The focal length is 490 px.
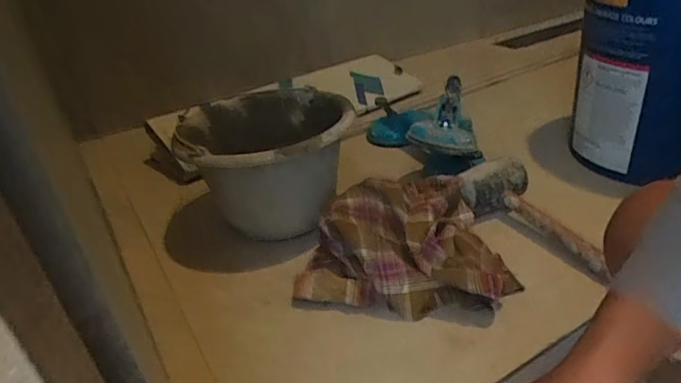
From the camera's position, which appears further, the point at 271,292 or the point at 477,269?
the point at 271,292

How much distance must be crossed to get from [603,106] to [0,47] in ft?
3.775

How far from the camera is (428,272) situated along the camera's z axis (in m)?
0.539

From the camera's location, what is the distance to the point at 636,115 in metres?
0.696

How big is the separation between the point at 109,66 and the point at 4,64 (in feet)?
0.743

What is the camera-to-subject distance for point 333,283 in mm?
578

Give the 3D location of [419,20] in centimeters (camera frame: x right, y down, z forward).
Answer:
(21.6, -46.3, 133.1)

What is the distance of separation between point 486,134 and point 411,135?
1.282ft

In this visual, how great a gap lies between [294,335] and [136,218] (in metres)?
0.409

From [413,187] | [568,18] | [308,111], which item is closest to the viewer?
[413,187]

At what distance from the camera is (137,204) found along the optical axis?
0.898 m

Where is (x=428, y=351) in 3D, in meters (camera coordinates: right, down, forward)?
(0.095, 0.172, 0.519)

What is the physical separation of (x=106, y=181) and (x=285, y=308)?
0.477 metres

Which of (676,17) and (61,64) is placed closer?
(676,17)

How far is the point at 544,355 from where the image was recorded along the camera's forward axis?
1.626ft

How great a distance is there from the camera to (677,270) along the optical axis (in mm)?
306

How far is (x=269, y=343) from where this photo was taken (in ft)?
1.795

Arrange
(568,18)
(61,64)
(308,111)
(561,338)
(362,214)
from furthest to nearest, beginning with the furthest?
(568,18)
(61,64)
(308,111)
(362,214)
(561,338)

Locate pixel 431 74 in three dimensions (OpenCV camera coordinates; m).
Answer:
(0.239, -0.305, 1.282)

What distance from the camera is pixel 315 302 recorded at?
1.911ft

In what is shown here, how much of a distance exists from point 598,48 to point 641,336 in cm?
52.2

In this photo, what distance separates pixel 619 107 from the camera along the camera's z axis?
0.708 metres
